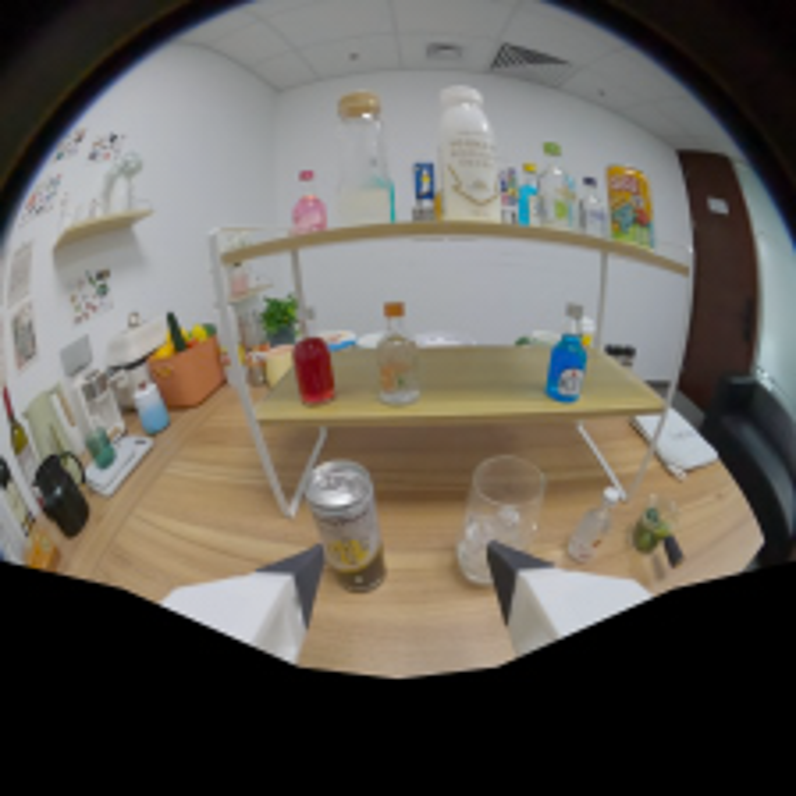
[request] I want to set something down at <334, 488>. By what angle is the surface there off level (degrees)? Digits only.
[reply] 3
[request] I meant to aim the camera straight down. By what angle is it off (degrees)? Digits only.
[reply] 62
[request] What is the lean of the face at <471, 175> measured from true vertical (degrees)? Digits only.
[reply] 0
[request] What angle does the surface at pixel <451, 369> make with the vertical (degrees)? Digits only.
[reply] 89
